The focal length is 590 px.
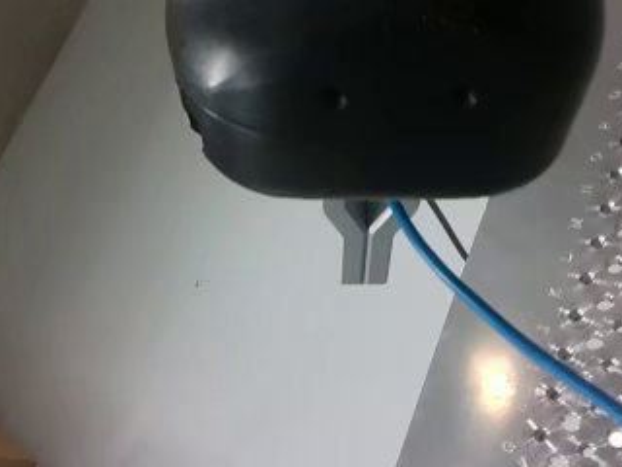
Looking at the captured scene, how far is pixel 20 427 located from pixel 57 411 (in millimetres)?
126

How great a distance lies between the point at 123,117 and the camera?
1855 millimetres

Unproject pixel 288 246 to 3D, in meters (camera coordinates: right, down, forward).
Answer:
(-0.049, 0.028, 1.281)

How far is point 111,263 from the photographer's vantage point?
1561 millimetres

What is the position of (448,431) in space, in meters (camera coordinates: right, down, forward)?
(0.068, 0.099, 0.292)

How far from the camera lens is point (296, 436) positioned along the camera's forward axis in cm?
108.0

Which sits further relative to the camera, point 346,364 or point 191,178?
point 191,178

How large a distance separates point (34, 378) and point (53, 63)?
1278mm

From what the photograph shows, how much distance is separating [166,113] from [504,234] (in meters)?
1.566

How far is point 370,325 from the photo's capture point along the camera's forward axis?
109.6 centimetres

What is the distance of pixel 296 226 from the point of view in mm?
1295

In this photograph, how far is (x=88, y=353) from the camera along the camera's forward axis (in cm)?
145.2

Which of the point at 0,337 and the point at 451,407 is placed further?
the point at 0,337

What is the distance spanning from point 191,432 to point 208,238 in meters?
0.454

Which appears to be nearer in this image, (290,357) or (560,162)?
(560,162)

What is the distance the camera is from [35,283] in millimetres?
1692

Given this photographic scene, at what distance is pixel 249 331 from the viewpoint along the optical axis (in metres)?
1.234
